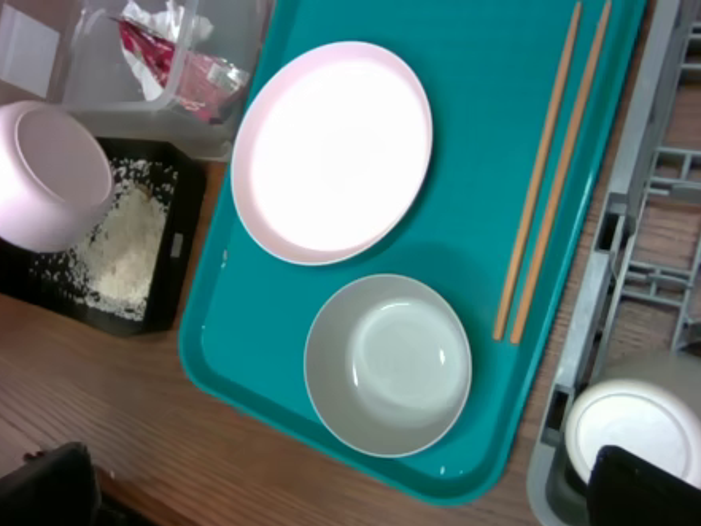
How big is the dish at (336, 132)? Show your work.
True size ≈ 18.4 cm
Edges: (251, 234), (412, 72)
Size in pixels = sqrt((412 - 251)^2 + (234 - 72)^2) = 228 px
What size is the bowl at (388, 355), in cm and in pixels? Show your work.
True size ≈ 12.3 cm
Edges: (387, 275), (387, 456)
Size in pixels = 456 - 275 = 181 px
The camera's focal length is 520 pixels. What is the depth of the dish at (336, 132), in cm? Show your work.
Distance from the camera = focal length * true size / size in pixels = 520 * 18.4 / 228 = 42.0 cm
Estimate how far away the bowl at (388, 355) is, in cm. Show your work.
Distance from the camera = focal length * true size / size in pixels = 520 * 12.3 / 181 = 35.3 cm
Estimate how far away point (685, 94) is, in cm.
31.8
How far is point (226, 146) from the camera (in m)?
0.475
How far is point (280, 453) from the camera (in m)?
0.427
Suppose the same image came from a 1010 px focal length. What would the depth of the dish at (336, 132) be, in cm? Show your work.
Distance from the camera = focal length * true size / size in pixels = 1010 * 18.4 / 228 = 81.5 cm
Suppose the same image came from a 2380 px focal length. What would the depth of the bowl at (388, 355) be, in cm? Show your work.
Distance from the camera = focal length * true size / size in pixels = 2380 * 12.3 / 181 = 161.7 cm
